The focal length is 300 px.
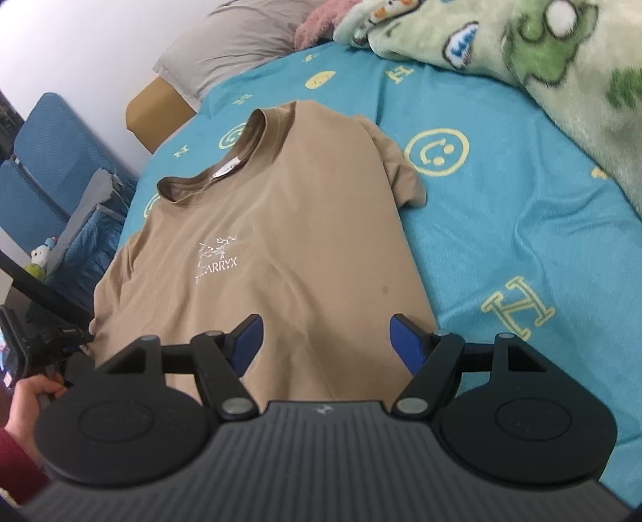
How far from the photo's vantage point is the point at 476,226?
0.227m

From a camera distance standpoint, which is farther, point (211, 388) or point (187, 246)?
point (187, 246)

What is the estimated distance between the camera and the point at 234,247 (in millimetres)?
286

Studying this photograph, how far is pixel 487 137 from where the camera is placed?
26.6 cm

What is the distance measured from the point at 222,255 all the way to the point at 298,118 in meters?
0.188

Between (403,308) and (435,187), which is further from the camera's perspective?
(435,187)

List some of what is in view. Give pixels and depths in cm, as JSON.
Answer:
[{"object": "green patterned blanket", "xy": [522, 48], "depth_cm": 21.6}, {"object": "blue bedsheet", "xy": [522, 225], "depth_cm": 20.3}, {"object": "tan T-shirt", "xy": [281, 241], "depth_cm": 25.4}]

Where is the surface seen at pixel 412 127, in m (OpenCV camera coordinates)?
(0.104, -0.146, 0.332)

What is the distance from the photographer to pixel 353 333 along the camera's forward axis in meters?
0.185

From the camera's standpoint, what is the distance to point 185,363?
0.080 meters

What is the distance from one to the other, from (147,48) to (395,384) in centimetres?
117.5

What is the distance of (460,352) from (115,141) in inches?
51.62

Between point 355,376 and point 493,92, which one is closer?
point 355,376

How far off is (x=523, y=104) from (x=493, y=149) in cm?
8.7

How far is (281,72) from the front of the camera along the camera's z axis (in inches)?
25.31

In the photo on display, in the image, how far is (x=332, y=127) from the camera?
0.303 metres

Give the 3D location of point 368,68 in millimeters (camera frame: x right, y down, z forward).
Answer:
(74, -320, 458)

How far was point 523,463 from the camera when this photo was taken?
0.112 feet
